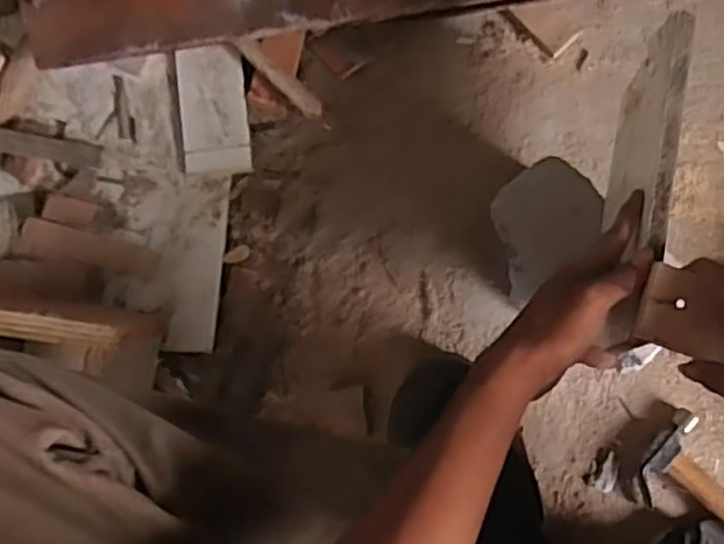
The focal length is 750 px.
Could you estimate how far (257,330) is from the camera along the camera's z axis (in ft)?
2.398

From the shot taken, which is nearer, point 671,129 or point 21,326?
point 671,129

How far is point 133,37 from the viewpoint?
727 mm

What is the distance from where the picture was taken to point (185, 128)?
757 millimetres

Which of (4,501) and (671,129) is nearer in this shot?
(4,501)

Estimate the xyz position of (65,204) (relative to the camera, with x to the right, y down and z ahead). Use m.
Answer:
(-0.249, -0.057, 0.762)

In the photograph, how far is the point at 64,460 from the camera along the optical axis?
15.94 inches

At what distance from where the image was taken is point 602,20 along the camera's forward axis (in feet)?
2.461

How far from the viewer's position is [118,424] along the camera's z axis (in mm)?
452

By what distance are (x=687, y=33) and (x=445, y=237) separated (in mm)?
295

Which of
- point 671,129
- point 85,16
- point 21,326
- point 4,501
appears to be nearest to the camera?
point 4,501

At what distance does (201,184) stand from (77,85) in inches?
5.77

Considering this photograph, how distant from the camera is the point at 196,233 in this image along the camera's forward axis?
750 millimetres

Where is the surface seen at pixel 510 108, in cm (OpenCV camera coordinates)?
(15.2, -16.2, 74.4)

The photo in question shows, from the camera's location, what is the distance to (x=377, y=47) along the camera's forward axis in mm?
773

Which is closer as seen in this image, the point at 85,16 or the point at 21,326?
the point at 21,326

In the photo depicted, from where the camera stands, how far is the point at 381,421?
704 millimetres

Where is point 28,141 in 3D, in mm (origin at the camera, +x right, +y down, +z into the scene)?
(-273, -110, 750)

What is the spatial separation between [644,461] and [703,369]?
21.7cm

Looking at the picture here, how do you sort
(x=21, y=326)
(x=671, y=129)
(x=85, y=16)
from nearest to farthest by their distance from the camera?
(x=671, y=129) < (x=21, y=326) < (x=85, y=16)

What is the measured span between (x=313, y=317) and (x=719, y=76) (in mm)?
472

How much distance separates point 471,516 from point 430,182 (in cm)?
39.5

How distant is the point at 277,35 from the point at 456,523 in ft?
1.672
